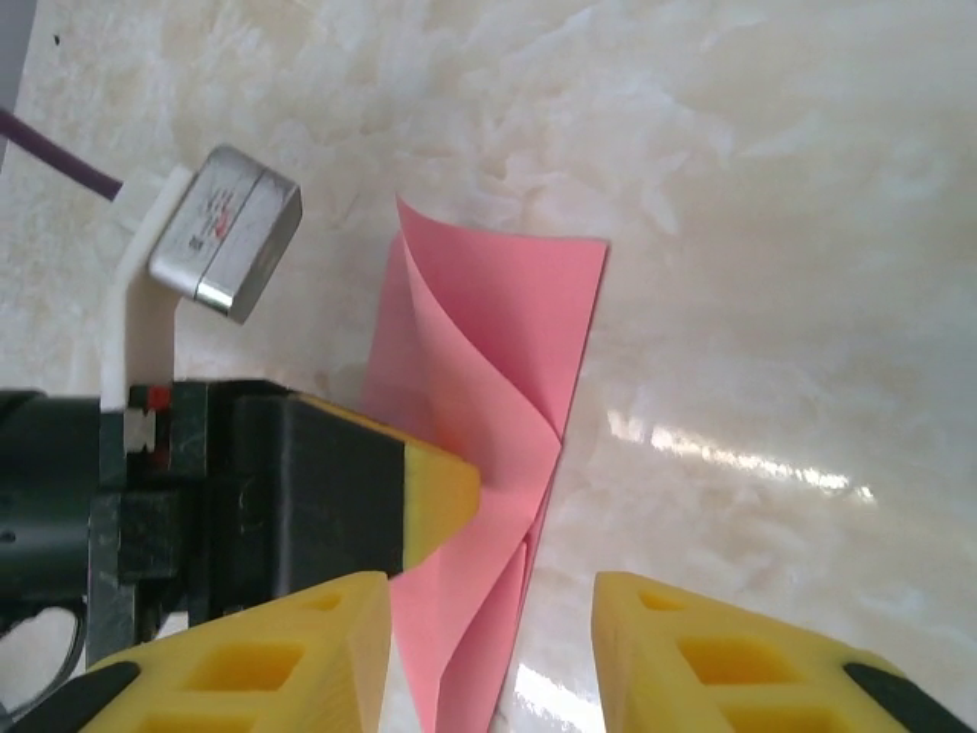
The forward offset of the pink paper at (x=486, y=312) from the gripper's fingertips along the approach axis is 13.5 cm.
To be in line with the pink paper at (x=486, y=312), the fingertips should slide 0.1 cm left.
